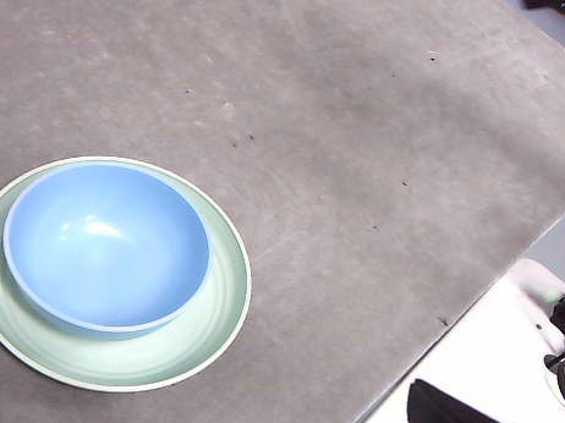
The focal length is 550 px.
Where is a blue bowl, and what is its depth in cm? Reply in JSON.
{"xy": [107, 246], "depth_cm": 42.7}
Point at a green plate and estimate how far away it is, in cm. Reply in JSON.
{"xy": [159, 358], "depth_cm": 38.6}
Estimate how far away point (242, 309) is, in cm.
41.4
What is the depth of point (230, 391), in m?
0.39
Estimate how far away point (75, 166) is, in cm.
40.0
